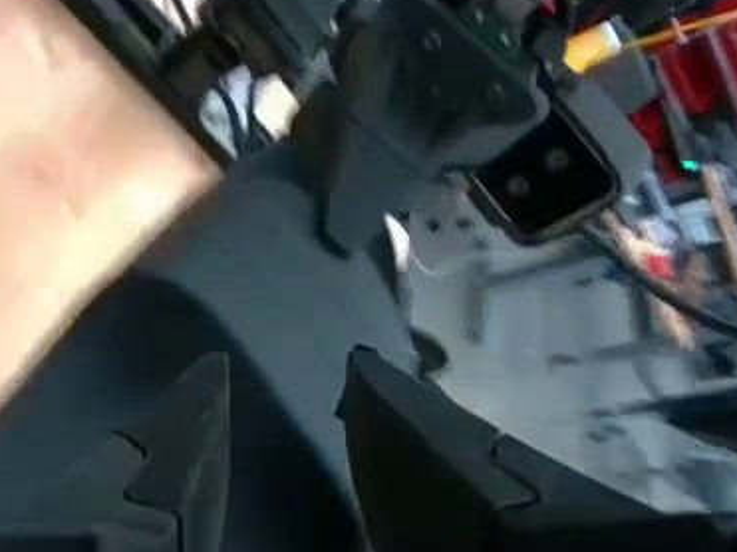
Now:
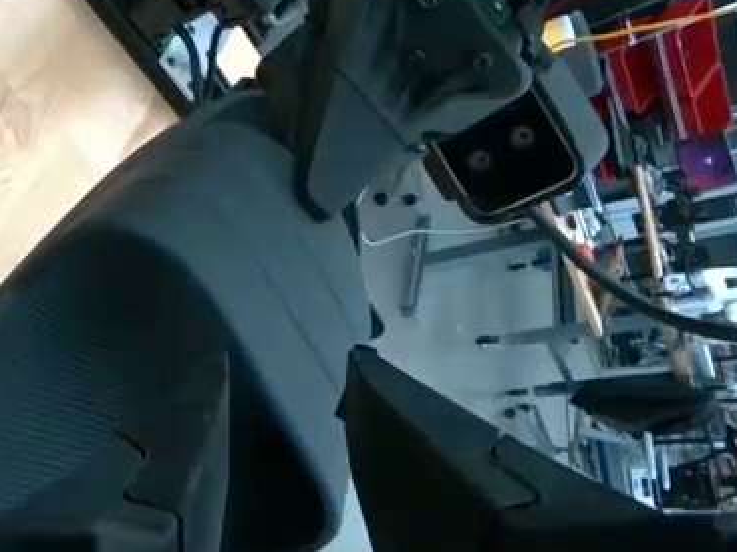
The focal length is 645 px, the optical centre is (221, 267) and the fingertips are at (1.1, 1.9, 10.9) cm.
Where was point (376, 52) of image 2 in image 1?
[388, 97]
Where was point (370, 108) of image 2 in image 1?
[386, 149]
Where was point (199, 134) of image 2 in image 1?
[232, 188]
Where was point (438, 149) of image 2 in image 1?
[475, 178]
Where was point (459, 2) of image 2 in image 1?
[464, 42]
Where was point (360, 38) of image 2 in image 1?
[371, 86]
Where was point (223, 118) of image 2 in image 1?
[255, 171]
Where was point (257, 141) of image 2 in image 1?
[280, 190]
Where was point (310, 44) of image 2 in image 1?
[331, 95]
